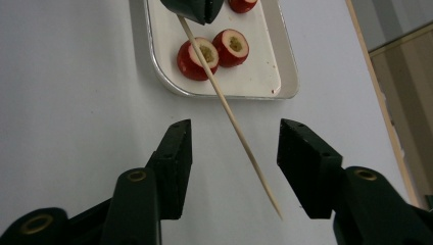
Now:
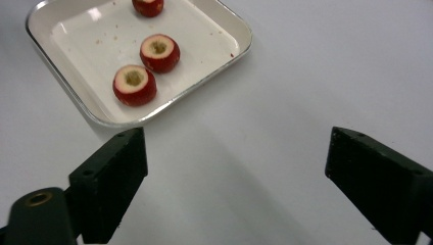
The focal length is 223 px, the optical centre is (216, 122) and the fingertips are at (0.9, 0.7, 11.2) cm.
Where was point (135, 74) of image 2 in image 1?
[208, 52]
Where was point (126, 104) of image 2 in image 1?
[180, 68]
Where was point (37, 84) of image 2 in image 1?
out of view
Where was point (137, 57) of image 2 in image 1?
[212, 37]
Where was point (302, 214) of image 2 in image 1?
out of view
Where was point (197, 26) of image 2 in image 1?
[262, 47]
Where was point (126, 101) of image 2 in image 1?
[184, 67]
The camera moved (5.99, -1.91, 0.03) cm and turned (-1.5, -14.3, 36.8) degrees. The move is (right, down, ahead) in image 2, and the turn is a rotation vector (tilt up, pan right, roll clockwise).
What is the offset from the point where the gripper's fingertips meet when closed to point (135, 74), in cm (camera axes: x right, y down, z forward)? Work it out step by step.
Same point in image 1: (208, 52)
Lens distortion: small
Corrected for the turn = (208, 52) rotated by (1.5, 14.3, -36.8) degrees = (218, 48)
Parallax in x = 218 - 135 = 83 px
Pixels from centre = 218 - 216 = 2 px
Depth = (focal length * move right - pixels from centre * move ahead) / parallax = (223 * 5.99 - 2 * 0.03) / 83 = (1335.77 - 0.06) / 83 = 1335.71 / 83 = 16.1 cm
Right of the camera = (x - centre x) * depth / focal length = (135 - 216) * 16.1 / 223 = -5.8 cm
Down from the camera = (y - centre y) * depth / focal length = (74 - 122) * 16.1 / 223 = -3.5 cm
From the fingertips = (right, down, depth) - fingertips = (-5.8, -3.5, 16.1) - (0.9, 0.7, 11.2) = (-6.7, -4.2, 4.9) cm
Would the fingertips close on that exact spot? no
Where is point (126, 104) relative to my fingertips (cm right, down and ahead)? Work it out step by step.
Same point in image 1: (180, 68)
Lens distortion: small
Corrected for the turn = (180, 68) rotated by (1.5, 14.3, -36.8) degrees = (206, 78)
Parallax in x = 206 - 126 = 80 px
Pixels from centre = 206 - 216 = -10 px
Depth = (focal length * move right - pixels from centre * move ahead) / parallax = (223 * 5.99 - (-10) * 0.03) / 80 = (1335.77 - (-0.3)) / 80 = 1336.07 / 80 = 16.7 cm
Right of the camera = (x - centre x) * depth / focal length = (126 - 216) * 16.7 / 223 = -6.7 cm
Down from the camera = (y - centre y) * depth / focal length = (104 - 122) * 16.7 / 223 = -1.3 cm
From the fingertips = (right, down, depth) - fingertips = (-6.7, -1.3, 16.7) - (0.9, 0.7, 11.2) = (-7.6, -2.0, 5.5) cm
Would the fingertips close on that exact spot? no
